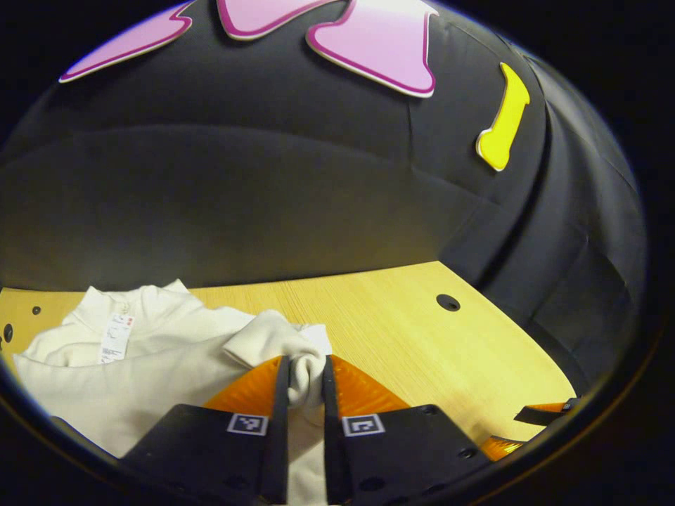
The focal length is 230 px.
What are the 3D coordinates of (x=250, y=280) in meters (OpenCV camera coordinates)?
(-0.119, 0.043, 0.290)

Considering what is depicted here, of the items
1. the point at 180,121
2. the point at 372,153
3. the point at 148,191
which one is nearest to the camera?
the point at 180,121

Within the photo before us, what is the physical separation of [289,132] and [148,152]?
12.2 cm

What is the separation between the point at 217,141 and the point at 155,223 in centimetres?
10.8

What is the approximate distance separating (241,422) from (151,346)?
213mm

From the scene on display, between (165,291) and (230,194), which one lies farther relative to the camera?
(165,291)

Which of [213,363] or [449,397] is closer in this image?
[213,363]

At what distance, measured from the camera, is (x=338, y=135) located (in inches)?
7.23

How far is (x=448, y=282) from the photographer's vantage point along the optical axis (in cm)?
45.4

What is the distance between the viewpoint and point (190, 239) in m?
0.20

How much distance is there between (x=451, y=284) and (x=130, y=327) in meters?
0.57

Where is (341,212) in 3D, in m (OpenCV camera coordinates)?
(0.005, -0.054, 0.262)

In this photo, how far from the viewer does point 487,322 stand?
1.154ft

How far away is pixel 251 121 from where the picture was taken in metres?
0.14

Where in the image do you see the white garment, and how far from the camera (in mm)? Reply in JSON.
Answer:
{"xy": [140, 365], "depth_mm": 132}

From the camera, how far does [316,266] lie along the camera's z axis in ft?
1.06

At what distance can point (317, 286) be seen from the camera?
1.109 feet

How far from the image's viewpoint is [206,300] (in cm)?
25.3
